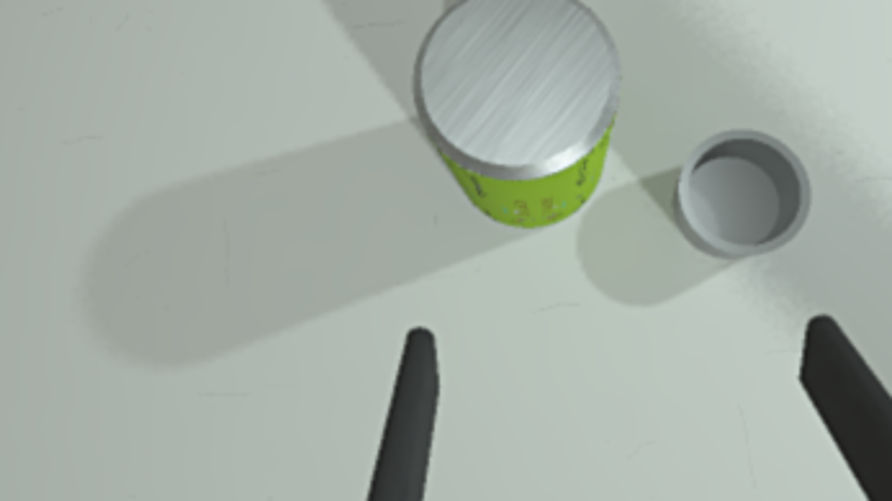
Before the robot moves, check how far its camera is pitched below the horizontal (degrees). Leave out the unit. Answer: 78
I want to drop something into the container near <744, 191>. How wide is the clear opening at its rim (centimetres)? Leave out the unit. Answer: 5
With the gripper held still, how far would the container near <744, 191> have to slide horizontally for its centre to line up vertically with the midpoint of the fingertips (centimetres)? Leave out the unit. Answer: 10
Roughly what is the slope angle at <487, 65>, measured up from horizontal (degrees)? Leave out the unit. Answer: 0
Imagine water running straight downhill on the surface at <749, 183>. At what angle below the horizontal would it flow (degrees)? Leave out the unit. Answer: 1
